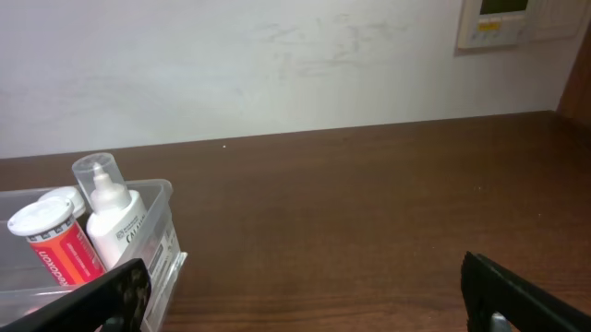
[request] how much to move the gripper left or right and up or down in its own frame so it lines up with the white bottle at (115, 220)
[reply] 14.6 cm left and 7.2 cm down
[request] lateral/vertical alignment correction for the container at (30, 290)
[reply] 17.4 cm left and 8.6 cm down
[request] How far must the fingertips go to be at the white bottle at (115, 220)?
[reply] 20.9 cm
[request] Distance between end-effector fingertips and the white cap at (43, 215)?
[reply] 19.1 cm
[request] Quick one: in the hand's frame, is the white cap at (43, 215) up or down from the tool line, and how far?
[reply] 4.0 cm down
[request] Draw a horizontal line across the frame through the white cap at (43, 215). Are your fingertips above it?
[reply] no
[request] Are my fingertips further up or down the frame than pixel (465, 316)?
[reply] up
